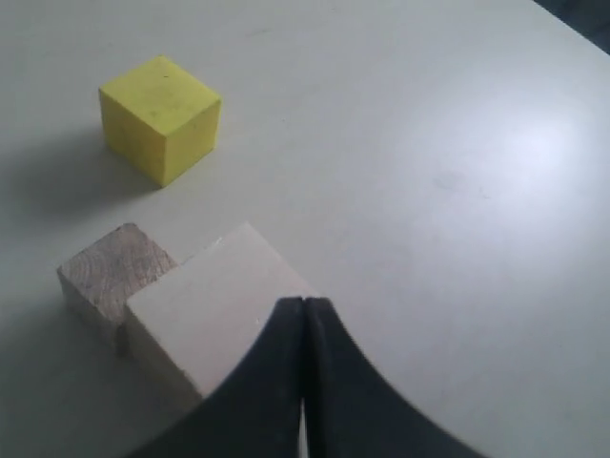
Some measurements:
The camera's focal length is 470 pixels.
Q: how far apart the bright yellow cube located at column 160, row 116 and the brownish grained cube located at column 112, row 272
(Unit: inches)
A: 4.4
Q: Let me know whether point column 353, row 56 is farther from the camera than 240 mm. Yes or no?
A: yes
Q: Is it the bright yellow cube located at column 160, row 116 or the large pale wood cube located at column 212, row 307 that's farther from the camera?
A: bright yellow cube
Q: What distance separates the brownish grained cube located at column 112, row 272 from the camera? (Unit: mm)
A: 259
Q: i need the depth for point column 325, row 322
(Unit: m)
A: 0.101
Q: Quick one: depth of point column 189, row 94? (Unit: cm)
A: 33.2
